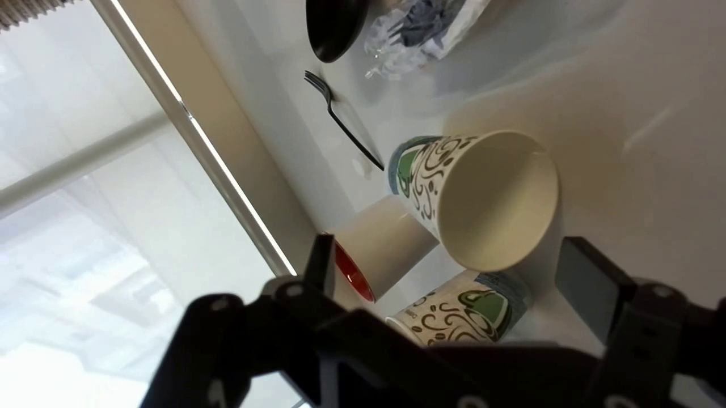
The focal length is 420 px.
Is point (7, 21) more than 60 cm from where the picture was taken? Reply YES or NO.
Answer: NO
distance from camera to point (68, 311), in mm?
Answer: It's roughly 1003 mm from the lens.
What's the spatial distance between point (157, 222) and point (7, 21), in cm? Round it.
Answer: Around 70 cm.
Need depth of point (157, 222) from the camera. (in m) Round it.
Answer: 1.04 m from the camera.
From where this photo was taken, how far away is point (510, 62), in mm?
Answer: Approximately 242 mm.
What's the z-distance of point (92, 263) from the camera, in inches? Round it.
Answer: Roughly 40 in from the viewpoint.
